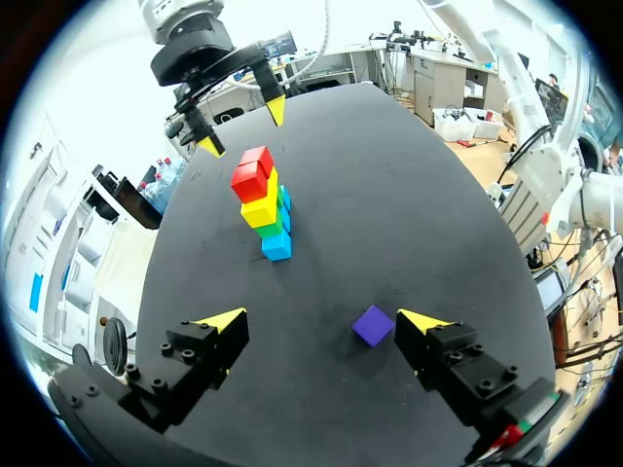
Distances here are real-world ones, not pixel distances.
- distance from the spot at pixel x=221, y=135 to the spot at pixel x=418, y=283: 0.733 m.
- sensor-to-purple cube at pixel x=374, y=326 distance: 0.175 m.
- the spot at pixel x=302, y=82 range from camera: 2.065 m.
- greater camera distance (the spot at pixel x=247, y=77, the spot at pixel x=418, y=283): The spot at pixel x=247, y=77.
- measured depth of the spot at pixel x=221, y=135: 0.600 m.
- the spot at pixel x=437, y=153 compared to the spot at pixel x=406, y=341, nearer: The spot at pixel x=406, y=341.
